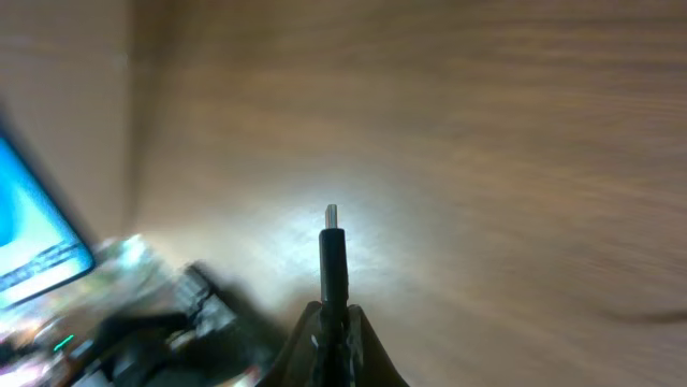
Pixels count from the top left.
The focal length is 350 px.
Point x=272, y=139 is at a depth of 16.6 in.
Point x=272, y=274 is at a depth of 17.2 in.
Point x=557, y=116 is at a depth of 8.5 in.
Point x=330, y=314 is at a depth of 3.3 in.
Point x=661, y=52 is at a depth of 7.2 in.
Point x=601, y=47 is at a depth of 7.9 in.
